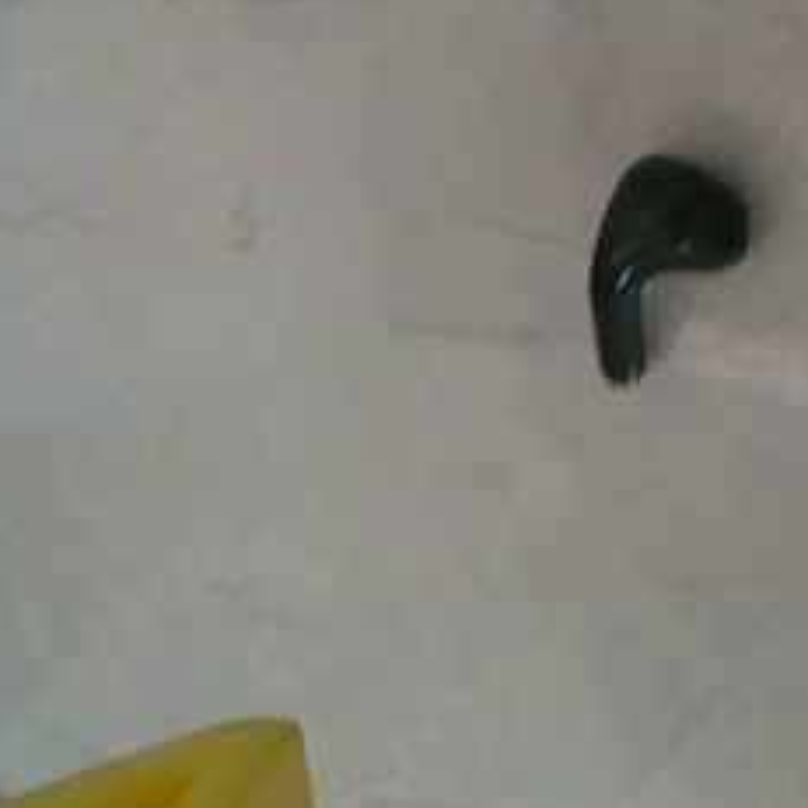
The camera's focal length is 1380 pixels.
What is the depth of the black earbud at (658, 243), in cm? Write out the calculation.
True size ~ 2.2 cm
Opposite edges: (596, 317), (714, 179)
Size in pixels = sqrt((714 - 596)**2 + (317 - 179)**2) = 182 px
Distance from the camera = focal length * true size / size in pixels = 1380 * 2.2 / 182 = 16.7 cm
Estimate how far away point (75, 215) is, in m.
0.235
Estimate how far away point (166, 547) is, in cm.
24.7
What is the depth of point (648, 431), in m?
0.178
